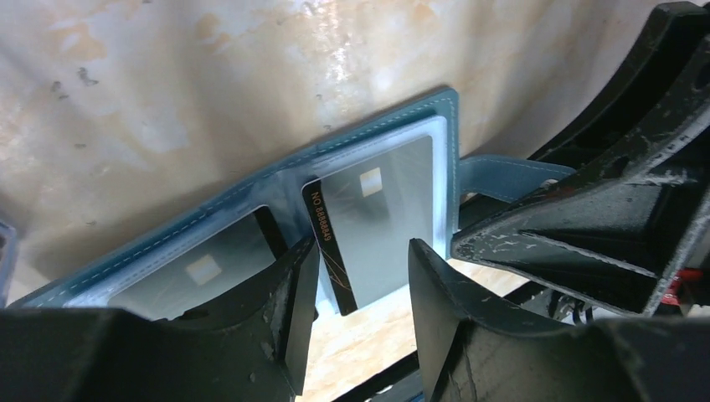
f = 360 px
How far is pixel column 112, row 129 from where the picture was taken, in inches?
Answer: The depth is 3.7 in.
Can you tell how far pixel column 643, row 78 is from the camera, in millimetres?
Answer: 133 mm from the camera.
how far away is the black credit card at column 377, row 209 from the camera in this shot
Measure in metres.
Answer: The depth is 0.150 m.
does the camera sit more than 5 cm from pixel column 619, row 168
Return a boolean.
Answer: true
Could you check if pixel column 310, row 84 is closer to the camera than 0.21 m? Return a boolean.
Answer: true
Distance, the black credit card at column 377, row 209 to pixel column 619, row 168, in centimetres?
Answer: 8.6 cm or so.
